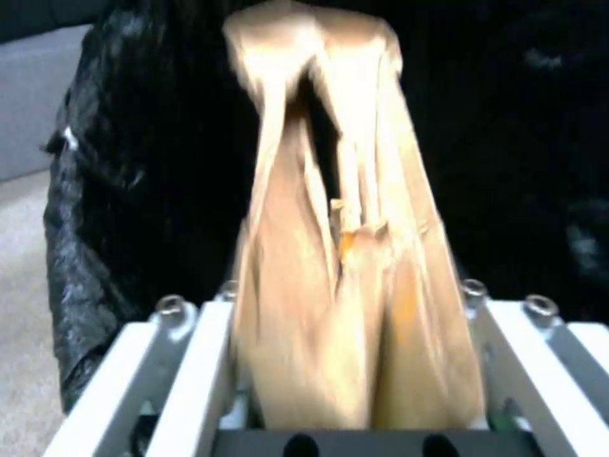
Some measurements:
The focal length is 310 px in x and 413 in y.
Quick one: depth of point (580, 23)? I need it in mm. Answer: 147
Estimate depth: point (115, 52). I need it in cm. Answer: 14.8
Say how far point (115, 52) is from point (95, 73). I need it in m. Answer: 0.012
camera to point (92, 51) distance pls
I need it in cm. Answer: 14.5
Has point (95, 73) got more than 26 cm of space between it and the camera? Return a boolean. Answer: False
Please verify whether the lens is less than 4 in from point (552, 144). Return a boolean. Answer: False
